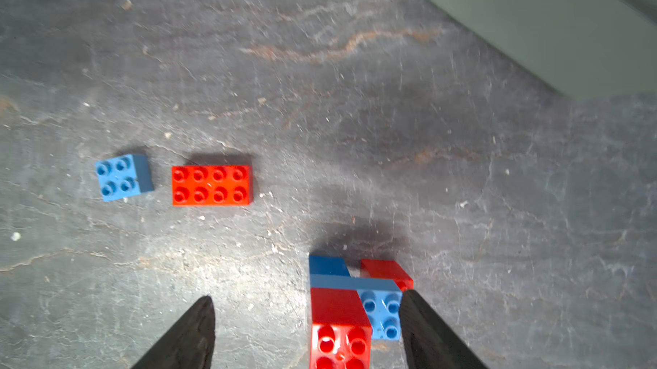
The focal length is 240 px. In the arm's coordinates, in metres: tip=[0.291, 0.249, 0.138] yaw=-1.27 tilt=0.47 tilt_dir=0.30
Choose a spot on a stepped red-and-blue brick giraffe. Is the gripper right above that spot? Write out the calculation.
Stepped red-and-blue brick giraffe: pixel (338, 313)
Where the gripper would land: (305, 238)
Offset right in the image ~ 0.018 m
Offset up in the image ~ -0.020 m
Image right, in the arm's axes = (cos(yaw), sin(yaw)) = (cos(-1.27), sin(-1.27)) = (0.296, -0.955)
Image up, in the arm's axes = (-sin(yaw), cos(yaw)) = (0.955, 0.296)
Move = offset right * image right + offset up * image up = 0.018 * (0.296, -0.955) + (-0.020) * (0.955, 0.296) = (-0.014, -0.023) m
Goal = tip + move = (0.291, 0.249) + (-0.014, -0.023) = (0.277, 0.226) m
Length of the move = sqrt((-0.014)**2 + (-0.023)**2) = 0.027 m
Lined up (within 0.02 m)? 0.027 >= 0.02, so no
